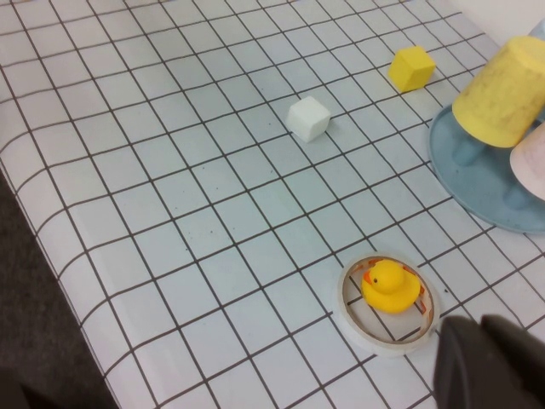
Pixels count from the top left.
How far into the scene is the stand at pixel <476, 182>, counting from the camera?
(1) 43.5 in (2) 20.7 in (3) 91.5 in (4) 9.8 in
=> 2
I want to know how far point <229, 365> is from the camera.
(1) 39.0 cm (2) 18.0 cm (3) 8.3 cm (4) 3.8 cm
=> 1
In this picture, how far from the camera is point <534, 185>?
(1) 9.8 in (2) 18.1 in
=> 2
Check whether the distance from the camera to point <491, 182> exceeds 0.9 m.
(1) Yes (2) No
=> 2
